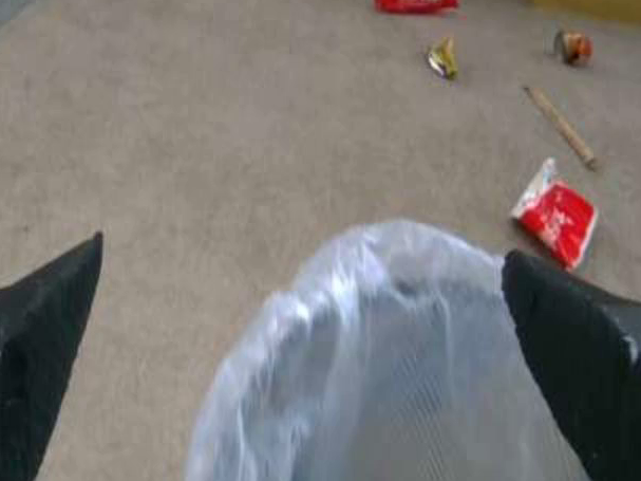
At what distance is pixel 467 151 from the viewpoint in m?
0.931

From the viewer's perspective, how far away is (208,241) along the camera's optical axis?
66.1 centimetres

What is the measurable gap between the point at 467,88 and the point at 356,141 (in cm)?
33.4

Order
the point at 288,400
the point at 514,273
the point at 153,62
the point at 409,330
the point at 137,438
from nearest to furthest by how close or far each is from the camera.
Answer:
the point at 514,273, the point at 288,400, the point at 409,330, the point at 137,438, the point at 153,62

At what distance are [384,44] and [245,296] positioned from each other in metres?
0.737

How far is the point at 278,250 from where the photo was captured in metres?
0.681

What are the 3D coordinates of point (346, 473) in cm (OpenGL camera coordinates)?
(1.4, -9.3, -27.6)

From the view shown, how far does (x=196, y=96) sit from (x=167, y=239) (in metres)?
0.329

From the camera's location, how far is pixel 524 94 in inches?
44.43

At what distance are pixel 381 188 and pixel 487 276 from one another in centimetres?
56.4

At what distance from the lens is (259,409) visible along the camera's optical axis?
0.192 m

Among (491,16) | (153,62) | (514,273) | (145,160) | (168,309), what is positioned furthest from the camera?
(491,16)

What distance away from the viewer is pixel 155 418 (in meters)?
0.482

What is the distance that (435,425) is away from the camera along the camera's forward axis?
283 mm

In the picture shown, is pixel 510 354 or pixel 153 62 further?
pixel 153 62

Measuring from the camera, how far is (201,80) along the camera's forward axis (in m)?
0.959

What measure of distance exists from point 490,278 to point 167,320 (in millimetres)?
397

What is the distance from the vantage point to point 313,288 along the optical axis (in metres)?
0.232

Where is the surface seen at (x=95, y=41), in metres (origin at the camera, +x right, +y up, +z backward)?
(-0.450, 0.299, -1.005)

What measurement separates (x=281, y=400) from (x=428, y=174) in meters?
0.696

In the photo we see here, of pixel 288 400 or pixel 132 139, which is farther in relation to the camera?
pixel 132 139

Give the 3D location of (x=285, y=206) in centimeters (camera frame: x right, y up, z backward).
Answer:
(-5.1, 3.6, -74.7)

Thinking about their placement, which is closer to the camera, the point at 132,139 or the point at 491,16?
the point at 132,139
